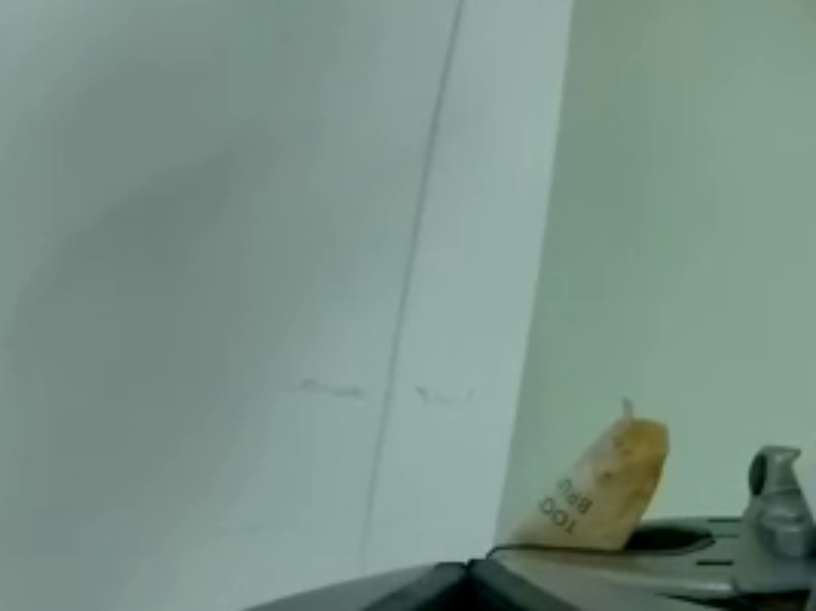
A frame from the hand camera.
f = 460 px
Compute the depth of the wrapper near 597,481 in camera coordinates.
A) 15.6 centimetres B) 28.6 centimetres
A)
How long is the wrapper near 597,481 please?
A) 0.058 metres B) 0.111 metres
A)
